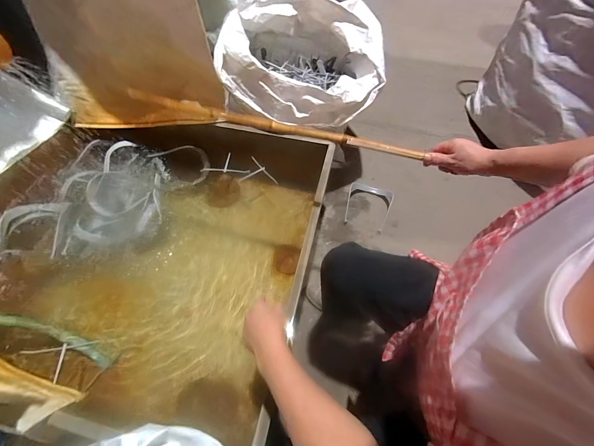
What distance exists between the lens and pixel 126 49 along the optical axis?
0.762m

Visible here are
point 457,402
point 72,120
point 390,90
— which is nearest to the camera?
point 457,402

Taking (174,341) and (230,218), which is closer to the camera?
(174,341)

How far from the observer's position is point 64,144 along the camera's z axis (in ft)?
2.859

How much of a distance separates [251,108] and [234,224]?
372 mm

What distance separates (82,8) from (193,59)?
26.0cm

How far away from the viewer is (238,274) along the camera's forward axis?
0.855 metres

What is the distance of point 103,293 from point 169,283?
0.169 metres

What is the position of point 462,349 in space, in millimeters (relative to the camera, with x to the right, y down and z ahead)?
(139, 107, 235)

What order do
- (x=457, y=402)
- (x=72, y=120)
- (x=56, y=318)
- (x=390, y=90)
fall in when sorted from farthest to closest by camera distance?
(x=390, y=90) > (x=72, y=120) > (x=56, y=318) > (x=457, y=402)

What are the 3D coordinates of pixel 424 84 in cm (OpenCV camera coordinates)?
(65.9, -71.8, 144.2)

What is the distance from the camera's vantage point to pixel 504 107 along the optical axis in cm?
109.5

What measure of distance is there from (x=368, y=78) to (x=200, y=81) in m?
0.526

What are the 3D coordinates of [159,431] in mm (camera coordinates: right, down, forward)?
(-161, 245, 327)

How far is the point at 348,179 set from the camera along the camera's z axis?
115.9cm

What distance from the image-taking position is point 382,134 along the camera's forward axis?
4.290 ft

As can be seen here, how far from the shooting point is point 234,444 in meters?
0.638

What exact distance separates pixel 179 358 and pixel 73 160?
2.305 feet

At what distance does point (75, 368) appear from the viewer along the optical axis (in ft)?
2.257

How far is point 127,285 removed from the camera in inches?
31.17

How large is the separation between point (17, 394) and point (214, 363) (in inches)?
14.40

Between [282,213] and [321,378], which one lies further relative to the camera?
[282,213]
